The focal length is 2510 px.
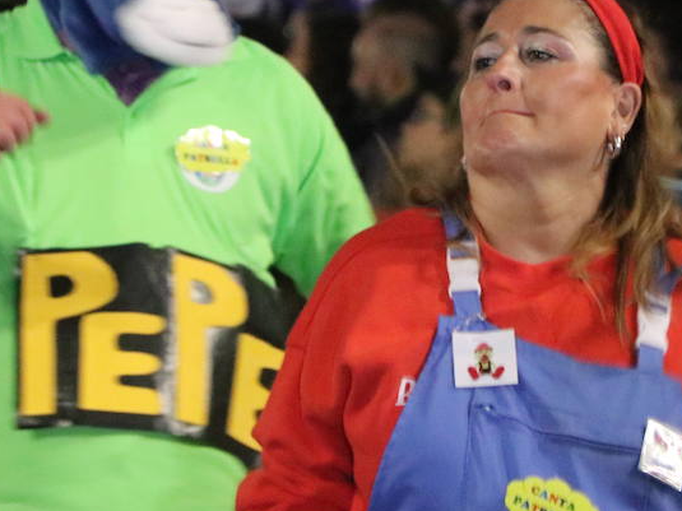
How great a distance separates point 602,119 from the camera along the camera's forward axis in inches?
134

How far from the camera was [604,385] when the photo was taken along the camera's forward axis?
3.19m

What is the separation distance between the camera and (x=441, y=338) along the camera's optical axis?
3.22m

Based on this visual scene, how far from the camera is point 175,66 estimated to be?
403 cm

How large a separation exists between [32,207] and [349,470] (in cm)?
82

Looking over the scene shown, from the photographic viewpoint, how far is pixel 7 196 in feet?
12.8

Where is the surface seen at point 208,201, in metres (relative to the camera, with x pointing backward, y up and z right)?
(-3.99, 0.09, -0.21)

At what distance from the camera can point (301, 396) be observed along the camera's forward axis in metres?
3.38

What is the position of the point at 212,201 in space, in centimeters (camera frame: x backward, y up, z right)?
(-399, 9, -20)

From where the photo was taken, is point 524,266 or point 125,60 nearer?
point 524,266

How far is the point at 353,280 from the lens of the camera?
3361 millimetres

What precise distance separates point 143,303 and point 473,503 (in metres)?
0.91

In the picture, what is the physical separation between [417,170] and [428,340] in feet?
1.77

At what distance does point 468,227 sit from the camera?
3399 mm

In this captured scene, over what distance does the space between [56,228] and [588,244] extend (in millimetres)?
953

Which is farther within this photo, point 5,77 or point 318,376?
point 5,77

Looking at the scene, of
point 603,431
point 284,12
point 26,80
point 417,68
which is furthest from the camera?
point 284,12

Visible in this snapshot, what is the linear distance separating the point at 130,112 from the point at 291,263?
1.42 feet

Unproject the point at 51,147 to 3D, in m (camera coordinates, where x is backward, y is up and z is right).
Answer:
(-3.92, 0.17, -0.45)

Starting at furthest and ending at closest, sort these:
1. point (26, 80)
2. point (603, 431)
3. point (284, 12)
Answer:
point (284, 12), point (26, 80), point (603, 431)

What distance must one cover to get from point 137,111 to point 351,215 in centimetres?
44

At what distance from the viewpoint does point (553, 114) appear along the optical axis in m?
3.37
